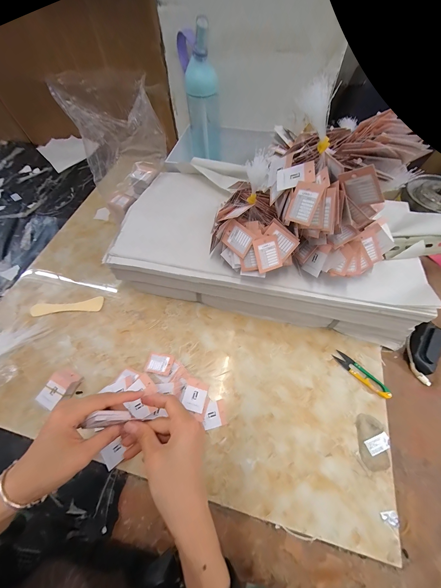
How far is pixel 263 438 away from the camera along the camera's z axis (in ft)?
1.177

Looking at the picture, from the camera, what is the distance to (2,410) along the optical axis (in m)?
0.392

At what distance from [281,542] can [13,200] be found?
1136 millimetres

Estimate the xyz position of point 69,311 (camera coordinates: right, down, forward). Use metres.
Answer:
(-0.331, 0.037, 0.483)

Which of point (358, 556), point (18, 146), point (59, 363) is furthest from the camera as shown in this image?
point (18, 146)

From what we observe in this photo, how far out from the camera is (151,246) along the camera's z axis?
44.9cm

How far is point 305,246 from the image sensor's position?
1.166ft

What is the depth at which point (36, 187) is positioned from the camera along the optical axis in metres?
0.792

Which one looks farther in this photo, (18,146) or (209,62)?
(18,146)

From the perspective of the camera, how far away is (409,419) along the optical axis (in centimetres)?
37.7

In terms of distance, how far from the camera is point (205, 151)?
0.635m

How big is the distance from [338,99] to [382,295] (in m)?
0.728

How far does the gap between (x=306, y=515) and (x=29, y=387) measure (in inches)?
19.77

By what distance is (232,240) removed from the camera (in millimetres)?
342

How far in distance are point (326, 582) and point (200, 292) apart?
43.8 centimetres

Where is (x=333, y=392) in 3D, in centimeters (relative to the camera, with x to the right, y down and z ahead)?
(19.8, 17.2, 38.6)

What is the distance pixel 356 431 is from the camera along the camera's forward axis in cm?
35.6

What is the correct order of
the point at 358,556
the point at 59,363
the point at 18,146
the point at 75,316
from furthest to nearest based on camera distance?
the point at 18,146 → the point at 75,316 → the point at 59,363 → the point at 358,556

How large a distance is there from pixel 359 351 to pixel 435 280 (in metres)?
0.314

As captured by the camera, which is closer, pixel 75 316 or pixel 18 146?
pixel 75 316

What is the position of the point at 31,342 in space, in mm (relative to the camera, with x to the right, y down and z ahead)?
(-379, 98, 442)

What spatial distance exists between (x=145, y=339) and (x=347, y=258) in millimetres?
385
